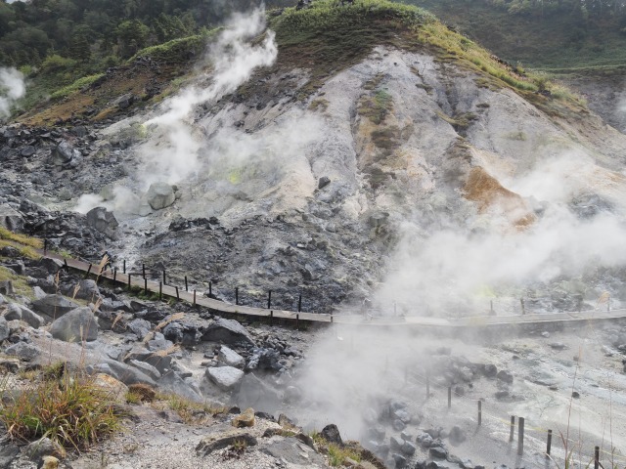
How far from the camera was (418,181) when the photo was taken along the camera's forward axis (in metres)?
27.7

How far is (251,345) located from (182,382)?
235 inches

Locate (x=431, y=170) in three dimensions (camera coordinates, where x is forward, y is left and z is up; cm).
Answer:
(2875, -692, 373)

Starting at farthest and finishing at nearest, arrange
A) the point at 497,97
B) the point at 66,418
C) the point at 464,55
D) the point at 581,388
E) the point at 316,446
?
the point at 464,55 → the point at 497,97 → the point at 581,388 → the point at 316,446 → the point at 66,418

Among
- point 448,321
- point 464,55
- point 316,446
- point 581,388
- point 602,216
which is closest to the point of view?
point 316,446

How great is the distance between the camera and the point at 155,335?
45.9ft

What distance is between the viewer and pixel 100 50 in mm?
75938

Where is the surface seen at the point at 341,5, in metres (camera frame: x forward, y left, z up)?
(46.72, -2.73, 21.70)

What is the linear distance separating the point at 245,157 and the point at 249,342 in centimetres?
1634

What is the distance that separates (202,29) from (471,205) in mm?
58649

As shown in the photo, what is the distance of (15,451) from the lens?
15.9 ft

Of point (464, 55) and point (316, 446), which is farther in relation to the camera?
point (464, 55)

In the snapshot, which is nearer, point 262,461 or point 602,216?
point 262,461

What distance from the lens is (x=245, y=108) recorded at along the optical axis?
35250 mm

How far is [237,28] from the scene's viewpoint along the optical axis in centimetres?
5000

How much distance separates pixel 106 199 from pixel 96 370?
76.6ft

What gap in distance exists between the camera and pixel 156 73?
47312 mm

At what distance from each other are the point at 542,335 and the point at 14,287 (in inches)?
686

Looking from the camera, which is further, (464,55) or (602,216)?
(464,55)

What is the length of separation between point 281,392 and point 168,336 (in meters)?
4.45

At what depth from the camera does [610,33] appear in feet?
262

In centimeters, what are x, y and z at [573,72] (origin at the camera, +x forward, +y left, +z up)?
(5859, -3093, 1921)

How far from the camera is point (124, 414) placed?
6.12 metres
